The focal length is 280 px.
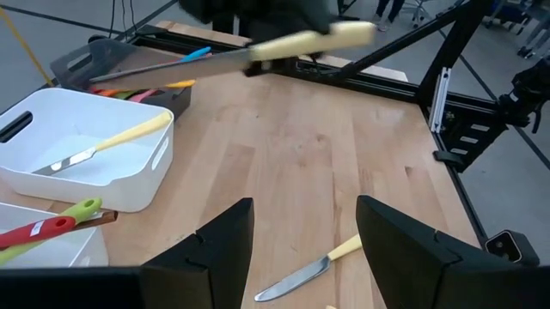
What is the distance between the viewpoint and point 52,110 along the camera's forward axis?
0.40 metres

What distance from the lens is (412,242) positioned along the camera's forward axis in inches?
2.71

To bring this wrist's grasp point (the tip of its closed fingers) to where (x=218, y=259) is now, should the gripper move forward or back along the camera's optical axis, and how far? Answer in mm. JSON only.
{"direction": "back", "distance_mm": 45}

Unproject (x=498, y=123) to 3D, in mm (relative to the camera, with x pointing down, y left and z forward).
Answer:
(-88, -566, 703)

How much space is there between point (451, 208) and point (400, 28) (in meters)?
3.91

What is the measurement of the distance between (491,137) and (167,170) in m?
0.79

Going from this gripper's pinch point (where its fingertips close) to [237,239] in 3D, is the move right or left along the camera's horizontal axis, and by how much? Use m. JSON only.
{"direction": "left", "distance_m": 0.021}

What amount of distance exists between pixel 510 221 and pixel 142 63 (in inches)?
81.08

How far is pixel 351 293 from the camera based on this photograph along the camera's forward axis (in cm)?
33.1

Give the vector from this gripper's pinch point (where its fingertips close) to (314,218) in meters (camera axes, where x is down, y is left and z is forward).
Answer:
(0.069, -0.043, 0.291)

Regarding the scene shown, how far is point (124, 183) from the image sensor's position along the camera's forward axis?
0.31 m

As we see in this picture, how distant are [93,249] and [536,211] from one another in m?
2.35

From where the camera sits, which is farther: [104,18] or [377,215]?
[104,18]

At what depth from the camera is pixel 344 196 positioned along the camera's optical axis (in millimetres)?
441

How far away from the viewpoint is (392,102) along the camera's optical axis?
686 millimetres

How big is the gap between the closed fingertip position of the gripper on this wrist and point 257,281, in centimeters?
25.1

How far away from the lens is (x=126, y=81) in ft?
0.69

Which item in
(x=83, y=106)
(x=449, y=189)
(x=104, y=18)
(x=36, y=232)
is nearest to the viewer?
(x=36, y=232)

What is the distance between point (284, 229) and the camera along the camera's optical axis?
0.38 m

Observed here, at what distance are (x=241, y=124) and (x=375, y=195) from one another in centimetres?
27.3

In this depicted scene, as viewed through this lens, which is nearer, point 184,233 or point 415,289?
point 415,289

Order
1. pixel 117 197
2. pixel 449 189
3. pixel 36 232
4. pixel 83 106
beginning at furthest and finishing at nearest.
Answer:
pixel 449 189
pixel 83 106
pixel 117 197
pixel 36 232

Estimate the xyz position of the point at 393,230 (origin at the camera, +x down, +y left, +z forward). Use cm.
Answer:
(2.1, -3.3, 7.8)

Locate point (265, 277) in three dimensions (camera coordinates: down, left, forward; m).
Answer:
(0.143, 0.013, 0.329)

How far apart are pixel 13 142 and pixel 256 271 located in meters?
0.35

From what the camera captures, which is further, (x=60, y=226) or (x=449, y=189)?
(x=449, y=189)

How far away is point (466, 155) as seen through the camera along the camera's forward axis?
30.02 inches
